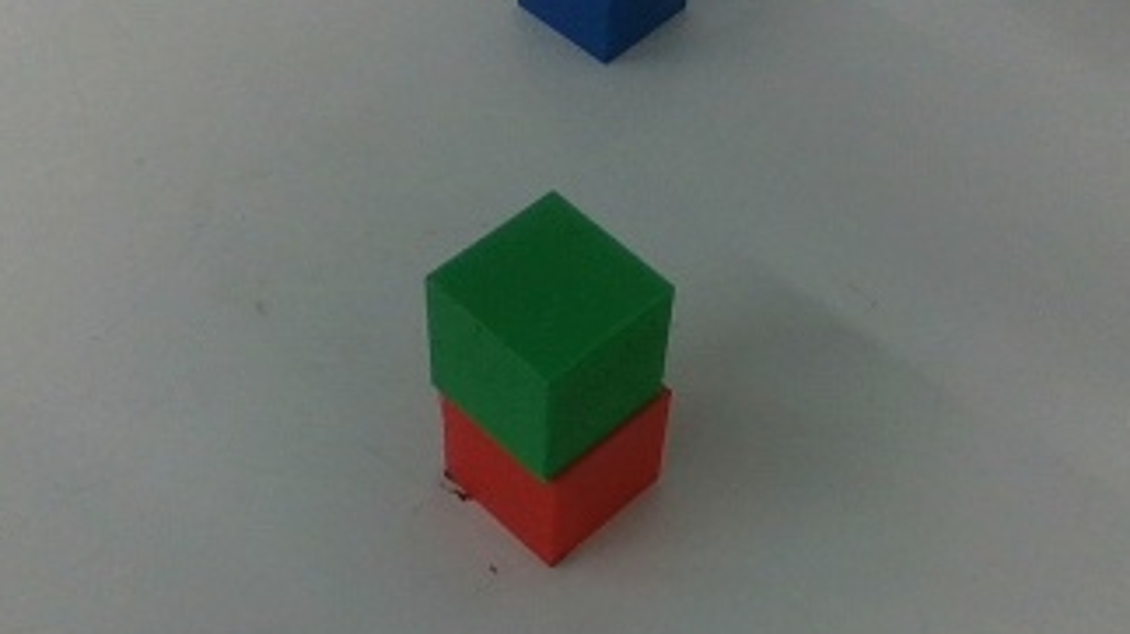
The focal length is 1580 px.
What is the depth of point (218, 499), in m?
0.505
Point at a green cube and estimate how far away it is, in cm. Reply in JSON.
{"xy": [547, 302], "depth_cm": 43.2}
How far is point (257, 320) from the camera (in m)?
0.544
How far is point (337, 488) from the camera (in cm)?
51.0
